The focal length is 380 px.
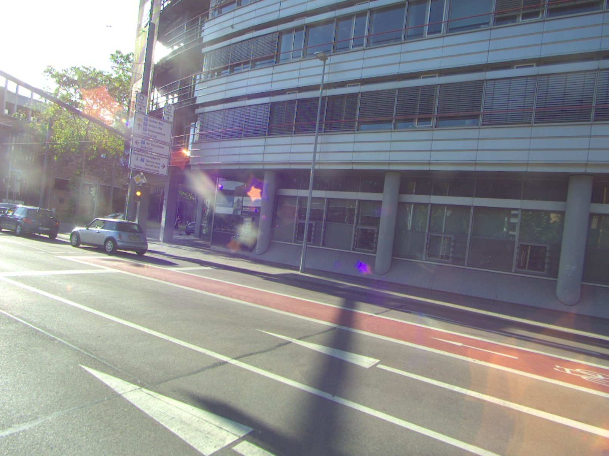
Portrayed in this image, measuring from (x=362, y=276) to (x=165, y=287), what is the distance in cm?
834

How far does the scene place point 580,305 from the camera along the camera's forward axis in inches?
465

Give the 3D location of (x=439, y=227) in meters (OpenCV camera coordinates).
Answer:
(5.27, 0.00, 14.84)

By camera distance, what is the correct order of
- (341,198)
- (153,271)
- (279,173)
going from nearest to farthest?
(153,271)
(341,198)
(279,173)

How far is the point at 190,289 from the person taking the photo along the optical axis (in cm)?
902

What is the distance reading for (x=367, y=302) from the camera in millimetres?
10931

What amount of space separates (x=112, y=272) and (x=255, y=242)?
10.5 m

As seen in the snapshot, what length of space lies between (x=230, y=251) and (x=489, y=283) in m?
13.4

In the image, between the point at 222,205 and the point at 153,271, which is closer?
the point at 153,271

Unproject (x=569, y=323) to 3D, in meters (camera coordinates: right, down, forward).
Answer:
(7.59, 2.63, 10.96)

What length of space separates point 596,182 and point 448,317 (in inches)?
276

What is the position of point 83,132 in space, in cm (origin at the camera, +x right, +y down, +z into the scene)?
(-2526, -1054, 4223)

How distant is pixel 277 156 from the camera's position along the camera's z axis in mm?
17092

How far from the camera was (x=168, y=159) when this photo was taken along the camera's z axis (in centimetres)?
2079

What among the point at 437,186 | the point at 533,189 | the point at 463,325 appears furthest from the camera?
the point at 437,186

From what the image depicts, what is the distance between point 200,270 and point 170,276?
2375 millimetres

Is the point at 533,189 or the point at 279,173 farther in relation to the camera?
the point at 279,173

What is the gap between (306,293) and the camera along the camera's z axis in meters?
11.0

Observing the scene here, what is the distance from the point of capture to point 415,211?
1529 cm

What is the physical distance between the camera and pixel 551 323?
34.6ft

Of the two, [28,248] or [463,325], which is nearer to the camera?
[463,325]

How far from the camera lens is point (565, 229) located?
12317 millimetres

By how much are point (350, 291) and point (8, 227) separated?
58.4 feet
